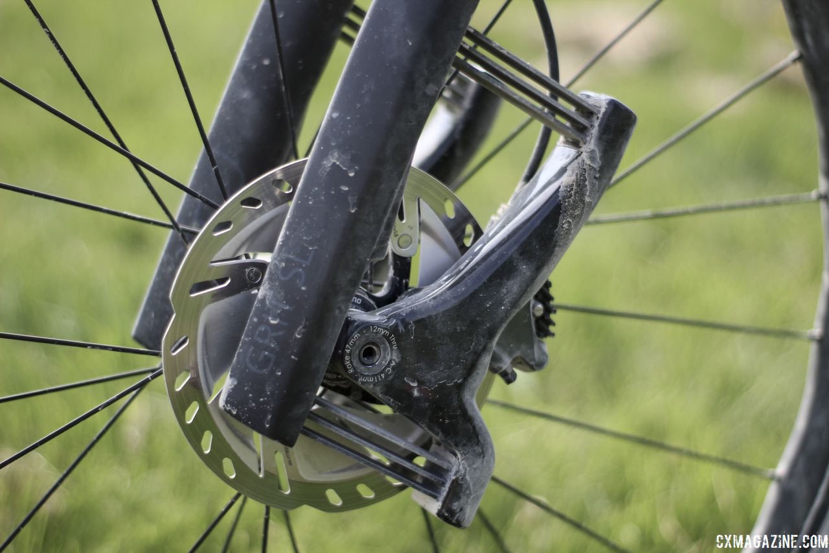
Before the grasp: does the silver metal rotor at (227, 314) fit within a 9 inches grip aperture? Yep
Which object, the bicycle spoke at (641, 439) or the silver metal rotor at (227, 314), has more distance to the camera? The bicycle spoke
